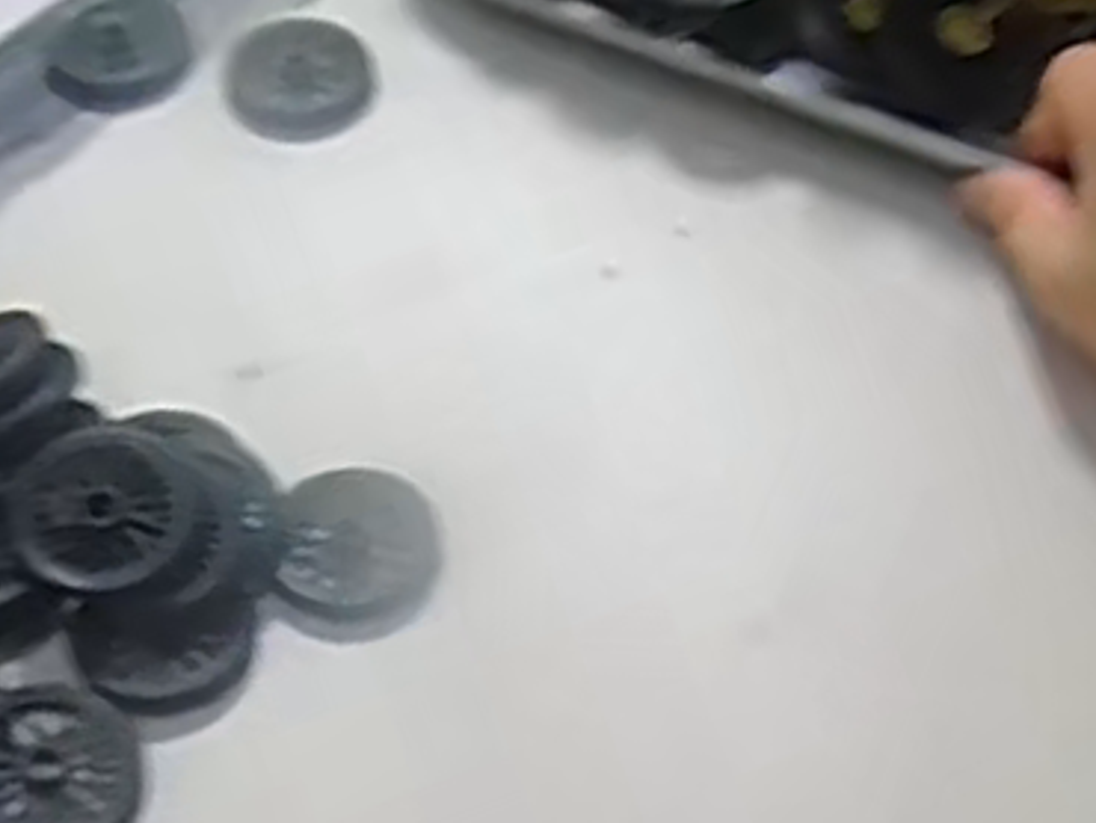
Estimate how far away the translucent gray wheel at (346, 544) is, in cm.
42.3
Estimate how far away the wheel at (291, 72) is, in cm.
50.8
